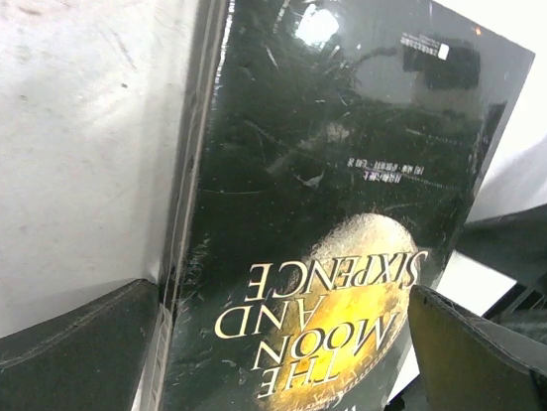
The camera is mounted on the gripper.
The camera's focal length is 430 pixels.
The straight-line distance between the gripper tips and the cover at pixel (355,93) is 7.2 centimetres.
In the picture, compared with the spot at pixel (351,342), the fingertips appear higher.
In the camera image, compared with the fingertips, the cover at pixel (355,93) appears higher.
